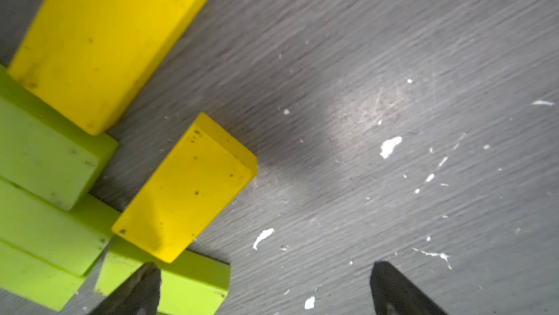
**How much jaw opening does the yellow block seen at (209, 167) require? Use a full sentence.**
The estimated width of the yellow block seen at (209, 167) is 2.9 centimeters.

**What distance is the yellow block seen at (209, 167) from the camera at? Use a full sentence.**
The yellow block seen at (209, 167) has a depth from the camera of 8.9 centimeters.

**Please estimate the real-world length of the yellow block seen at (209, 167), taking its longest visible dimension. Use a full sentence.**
The longest measurement of the yellow block seen at (209, 167) is around 6.1 centimeters.

